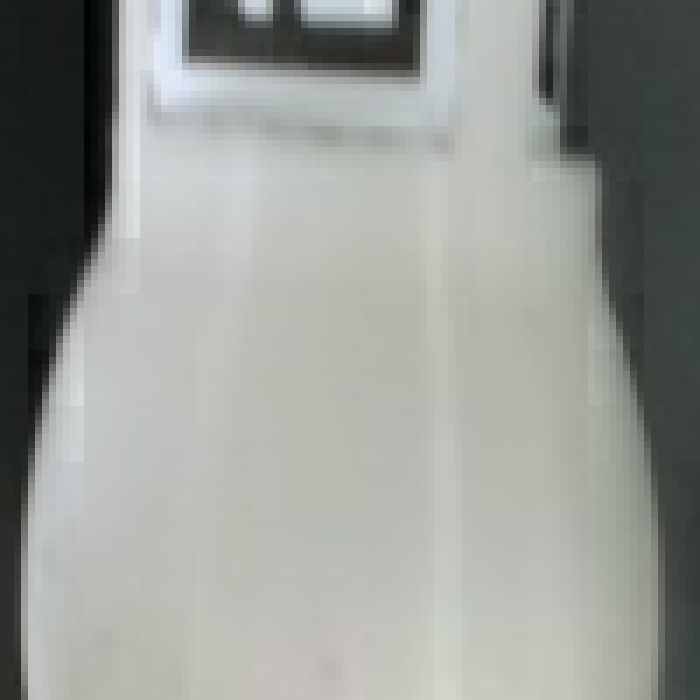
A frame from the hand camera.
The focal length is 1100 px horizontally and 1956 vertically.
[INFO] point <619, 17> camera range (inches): 5.3
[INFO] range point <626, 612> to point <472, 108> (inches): 1.0
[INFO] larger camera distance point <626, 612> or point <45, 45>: point <45, 45>
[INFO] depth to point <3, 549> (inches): 5.3
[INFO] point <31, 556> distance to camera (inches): 3.8
